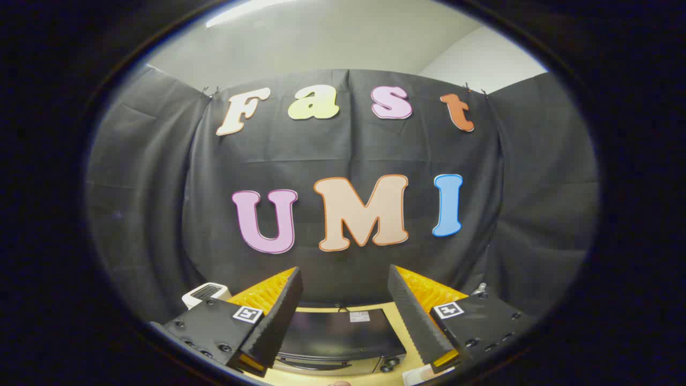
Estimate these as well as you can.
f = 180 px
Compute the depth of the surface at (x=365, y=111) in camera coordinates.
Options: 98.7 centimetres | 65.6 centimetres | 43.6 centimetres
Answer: 65.6 centimetres
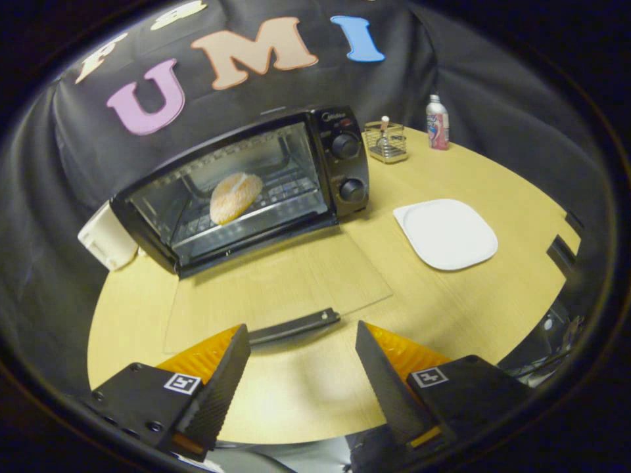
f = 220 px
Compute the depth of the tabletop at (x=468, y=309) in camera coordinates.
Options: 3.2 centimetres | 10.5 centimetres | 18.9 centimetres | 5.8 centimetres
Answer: 18.9 centimetres
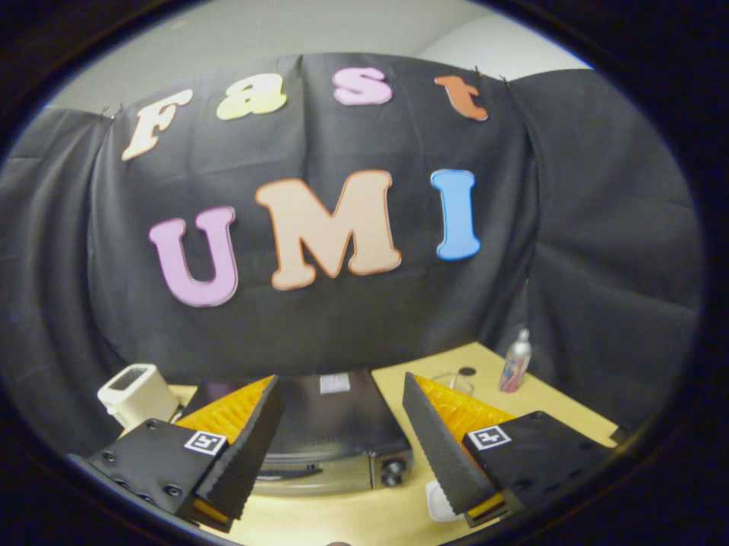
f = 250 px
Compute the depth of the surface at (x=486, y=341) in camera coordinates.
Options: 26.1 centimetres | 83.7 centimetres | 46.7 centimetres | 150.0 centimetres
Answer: 83.7 centimetres
